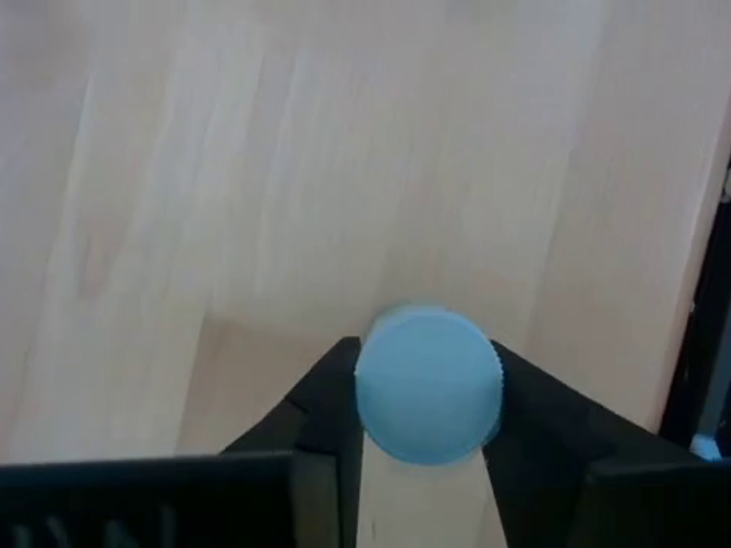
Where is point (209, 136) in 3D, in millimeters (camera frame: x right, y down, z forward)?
(-44, -39, 141)

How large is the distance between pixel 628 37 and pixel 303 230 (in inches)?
4.40

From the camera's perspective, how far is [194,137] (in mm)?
141

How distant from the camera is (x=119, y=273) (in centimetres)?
14.2

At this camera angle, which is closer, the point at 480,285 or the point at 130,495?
the point at 130,495

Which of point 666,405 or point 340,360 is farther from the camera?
point 666,405

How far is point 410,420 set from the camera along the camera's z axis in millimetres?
83

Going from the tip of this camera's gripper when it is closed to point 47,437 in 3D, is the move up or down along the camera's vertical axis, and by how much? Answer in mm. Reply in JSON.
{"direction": "down", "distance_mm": 27}

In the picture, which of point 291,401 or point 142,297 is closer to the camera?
point 291,401

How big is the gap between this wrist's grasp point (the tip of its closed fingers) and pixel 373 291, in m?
0.04

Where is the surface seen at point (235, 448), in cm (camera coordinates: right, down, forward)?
(-1.6, 2.2, 6.2)

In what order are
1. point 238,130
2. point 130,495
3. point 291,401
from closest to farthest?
1. point 130,495
2. point 291,401
3. point 238,130

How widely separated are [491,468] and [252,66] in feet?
0.40

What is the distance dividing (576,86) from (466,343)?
0.10m

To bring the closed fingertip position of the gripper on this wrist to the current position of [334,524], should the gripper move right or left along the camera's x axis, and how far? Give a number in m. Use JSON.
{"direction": "left", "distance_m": 0.017}

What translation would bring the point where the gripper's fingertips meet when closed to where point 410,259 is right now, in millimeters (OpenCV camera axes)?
(1, -24, 35)

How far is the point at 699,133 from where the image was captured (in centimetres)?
14.6

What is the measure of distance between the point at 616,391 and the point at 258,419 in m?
0.11

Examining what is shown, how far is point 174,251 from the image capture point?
14.2 cm

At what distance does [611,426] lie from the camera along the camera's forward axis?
0.06 meters

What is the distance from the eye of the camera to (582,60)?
0.471 ft

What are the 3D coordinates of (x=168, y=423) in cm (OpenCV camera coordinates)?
(-5.7, 4.4, 14.4)

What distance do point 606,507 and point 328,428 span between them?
0.03 meters

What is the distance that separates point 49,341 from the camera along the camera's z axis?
0.14 m

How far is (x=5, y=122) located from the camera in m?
0.14

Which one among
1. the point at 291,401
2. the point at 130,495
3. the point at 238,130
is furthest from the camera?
the point at 238,130

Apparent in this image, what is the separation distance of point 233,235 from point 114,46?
0.06 m
